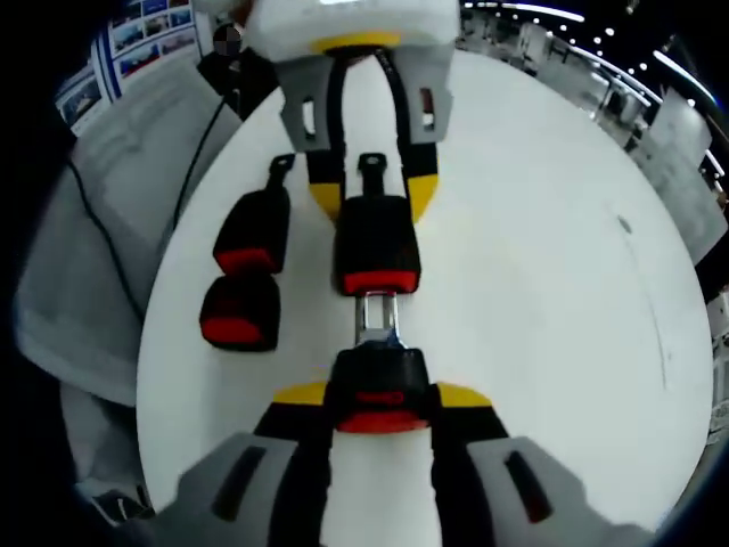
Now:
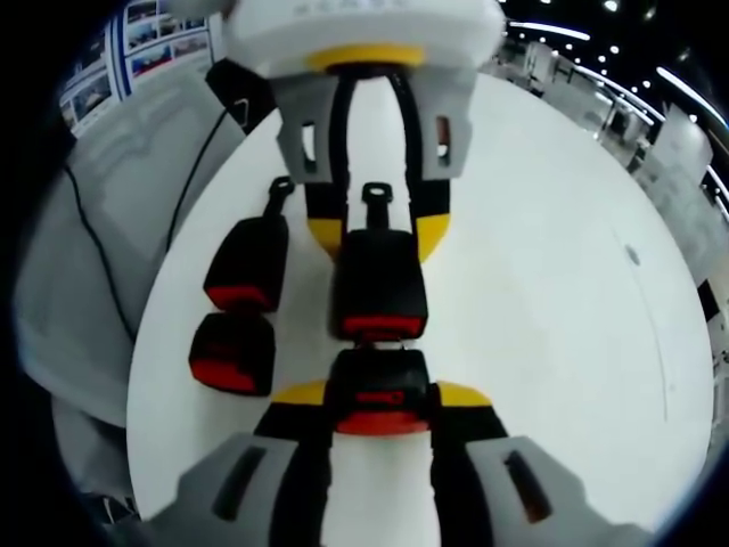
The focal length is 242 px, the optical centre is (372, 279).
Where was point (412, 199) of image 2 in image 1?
[404, 165]
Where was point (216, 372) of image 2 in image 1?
[226, 330]
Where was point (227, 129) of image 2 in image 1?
[225, 116]
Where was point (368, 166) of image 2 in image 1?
[363, 138]
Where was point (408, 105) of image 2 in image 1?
[395, 79]
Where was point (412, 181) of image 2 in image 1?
[403, 148]
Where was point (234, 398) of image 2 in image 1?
[242, 359]
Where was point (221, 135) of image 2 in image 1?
[220, 122]
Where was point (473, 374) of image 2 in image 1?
[468, 326]
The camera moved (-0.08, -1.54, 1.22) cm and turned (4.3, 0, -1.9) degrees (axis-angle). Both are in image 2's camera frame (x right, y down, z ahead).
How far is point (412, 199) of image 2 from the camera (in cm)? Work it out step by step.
Same point in image 1: (404, 165)
Lens distortion: too large to triangulate
Depth ≈ 12.7 cm
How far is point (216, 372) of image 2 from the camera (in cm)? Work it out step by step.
Same point in image 1: (226, 330)
Lens distortion: too large to triangulate
Depth ≈ 10.7 cm
